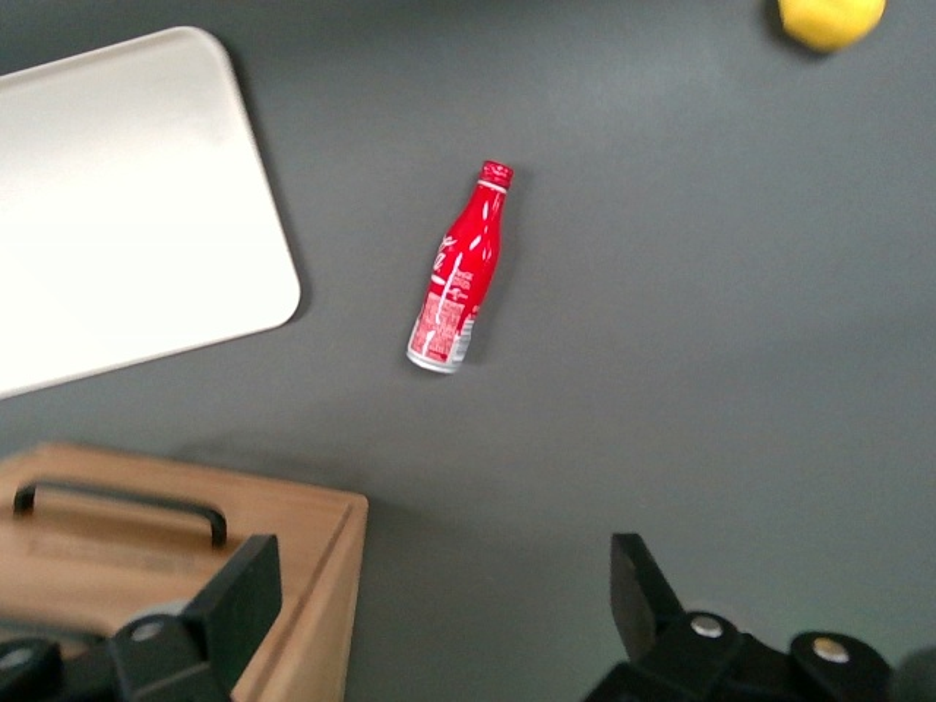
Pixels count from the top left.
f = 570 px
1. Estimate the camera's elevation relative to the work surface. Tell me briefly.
It's 53.6 cm up.
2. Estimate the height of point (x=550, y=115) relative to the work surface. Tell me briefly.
Its height is 0.0 cm.
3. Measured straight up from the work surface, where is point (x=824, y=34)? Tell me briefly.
Its height is 2.4 cm.
